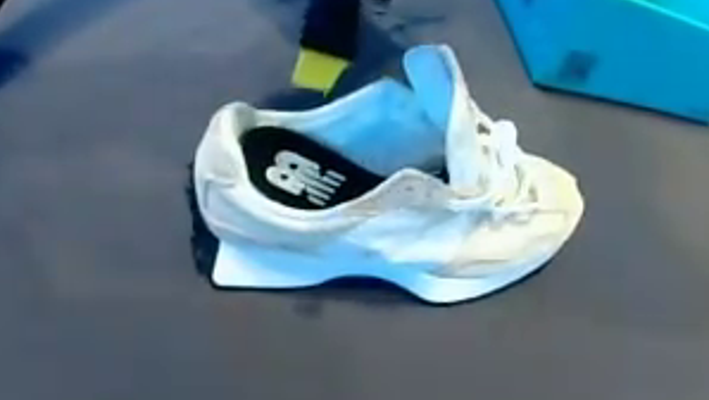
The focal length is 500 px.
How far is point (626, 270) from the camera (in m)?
0.387
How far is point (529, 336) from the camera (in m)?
0.349
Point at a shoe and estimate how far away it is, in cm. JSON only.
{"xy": [381, 205], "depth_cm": 27.5}
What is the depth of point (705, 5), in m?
0.469
